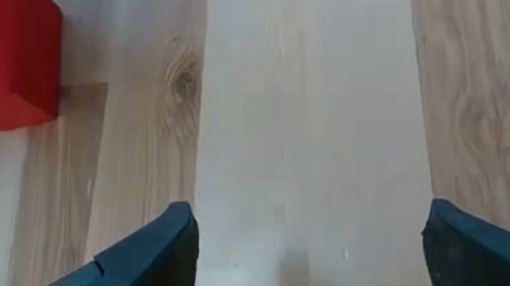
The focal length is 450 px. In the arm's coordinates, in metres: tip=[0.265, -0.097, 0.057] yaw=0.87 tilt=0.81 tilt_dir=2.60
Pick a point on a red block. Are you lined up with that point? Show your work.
Red block: at (6, 64)
Spot straight below the gripper: (323, 267)
Offset right in the image ≈ -0.119 m
Offset up in the image ≈ 0.076 m
Image right, in the arm's axes = (cos(yaw), sin(yaw)) = (cos(0.87), sin(0.87)) = (0.645, 0.764)
Image up, in the arm's axes = (-sin(yaw), cos(yaw)) = (-0.764, 0.645)
Move = offset right * image right + offset up * image up = -0.119 * (0.645, 0.764) + 0.076 * (-0.764, 0.645) = (-0.135, -0.042) m
Goal = tip + move = (0.265, -0.097) + (-0.135, -0.042) = (0.130, -0.139) m
Distance to move = sqrt((-0.135)^2 + (-0.042)^2) = 0.141 m
Lined up (within 0.02 m)? 0.141 >= 0.02, so no
